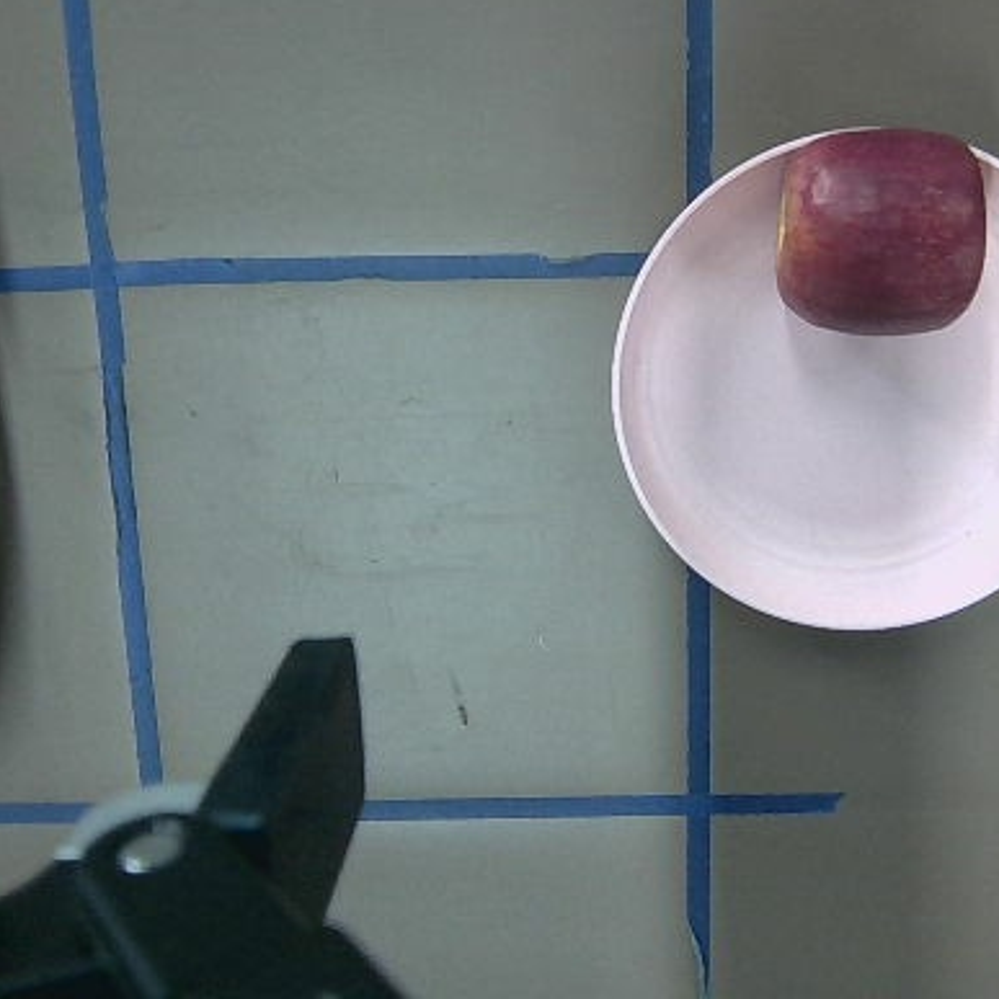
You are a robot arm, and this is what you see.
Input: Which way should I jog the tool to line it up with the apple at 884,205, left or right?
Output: Easy: right.
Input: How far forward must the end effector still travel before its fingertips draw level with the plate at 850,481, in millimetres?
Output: Looks like 335 millimetres.
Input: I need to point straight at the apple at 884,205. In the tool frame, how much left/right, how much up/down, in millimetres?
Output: Move 67 millimetres right and 43 millimetres up.
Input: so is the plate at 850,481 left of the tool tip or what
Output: No
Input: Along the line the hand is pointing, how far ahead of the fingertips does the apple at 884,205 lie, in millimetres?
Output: About 262 millimetres, forward only.
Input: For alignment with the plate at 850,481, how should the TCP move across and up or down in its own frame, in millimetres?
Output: You'd move 71 millimetres right and 75 millimetres down.
